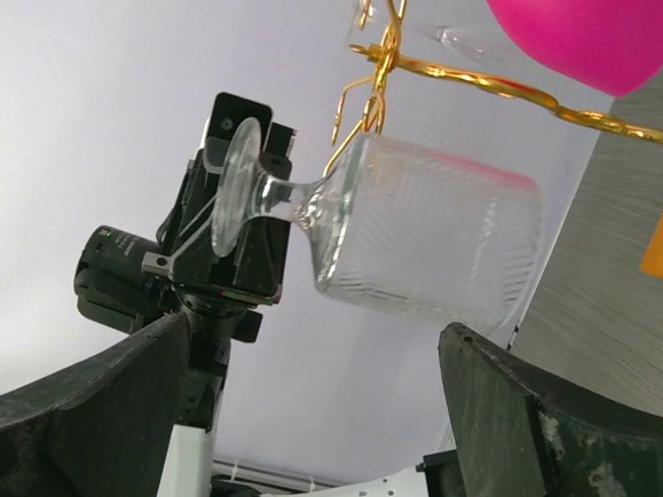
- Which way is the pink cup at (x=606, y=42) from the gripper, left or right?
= right
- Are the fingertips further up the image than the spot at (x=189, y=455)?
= yes
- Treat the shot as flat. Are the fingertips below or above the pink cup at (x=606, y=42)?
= below
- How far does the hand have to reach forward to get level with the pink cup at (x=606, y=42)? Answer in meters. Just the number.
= 0.184
